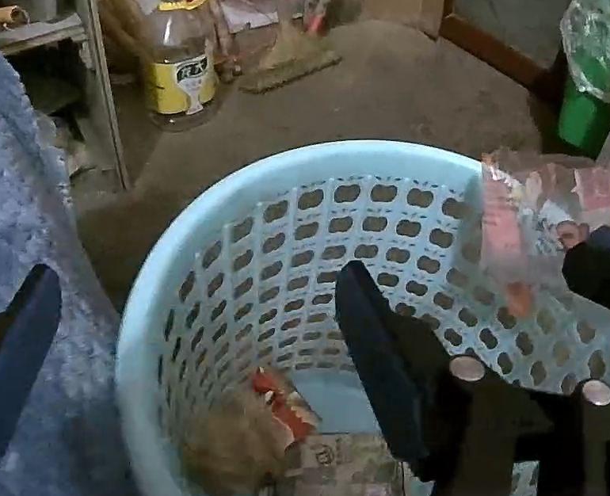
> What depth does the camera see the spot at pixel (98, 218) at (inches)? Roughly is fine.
34 inches
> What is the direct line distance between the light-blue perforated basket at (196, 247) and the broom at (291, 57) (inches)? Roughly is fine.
44 inches
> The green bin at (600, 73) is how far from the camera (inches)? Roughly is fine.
30 inches
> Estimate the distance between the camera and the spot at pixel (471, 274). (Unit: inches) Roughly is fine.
12 inches
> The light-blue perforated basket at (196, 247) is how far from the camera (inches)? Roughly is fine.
9 inches
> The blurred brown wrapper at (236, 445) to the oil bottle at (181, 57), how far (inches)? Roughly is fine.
33 inches
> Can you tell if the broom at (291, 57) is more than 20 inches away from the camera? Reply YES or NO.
YES
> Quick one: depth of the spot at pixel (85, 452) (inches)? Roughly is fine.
6 inches
